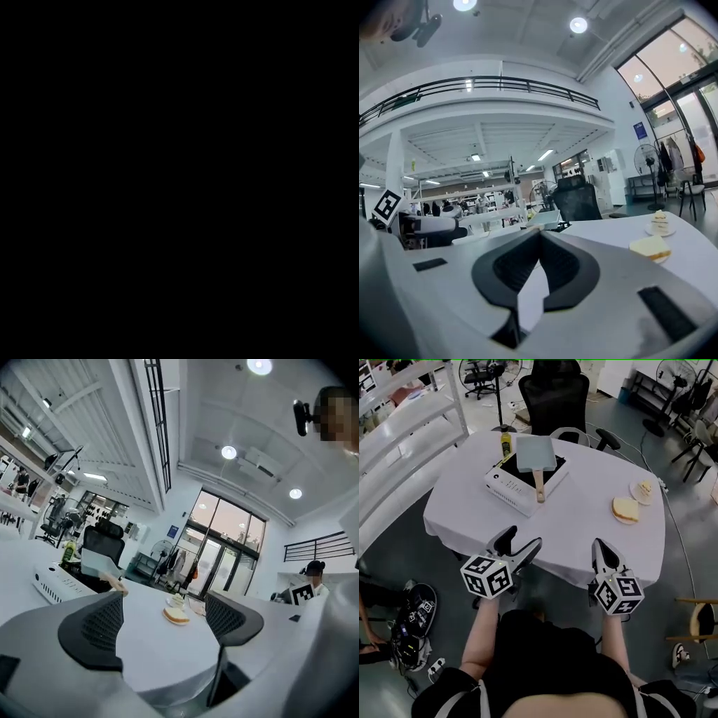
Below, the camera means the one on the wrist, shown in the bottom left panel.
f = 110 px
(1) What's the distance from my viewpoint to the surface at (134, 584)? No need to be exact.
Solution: I'd estimate 70 cm.
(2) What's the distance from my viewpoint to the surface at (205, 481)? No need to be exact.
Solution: I'd estimate 462 cm.
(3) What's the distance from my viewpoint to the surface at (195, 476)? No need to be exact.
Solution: I'd estimate 473 cm.
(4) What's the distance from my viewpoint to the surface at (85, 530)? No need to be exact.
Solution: I'd estimate 78 cm.
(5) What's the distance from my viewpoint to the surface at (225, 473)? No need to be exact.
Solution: I'd estimate 436 cm.
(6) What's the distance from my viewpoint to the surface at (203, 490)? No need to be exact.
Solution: I'd estimate 484 cm.
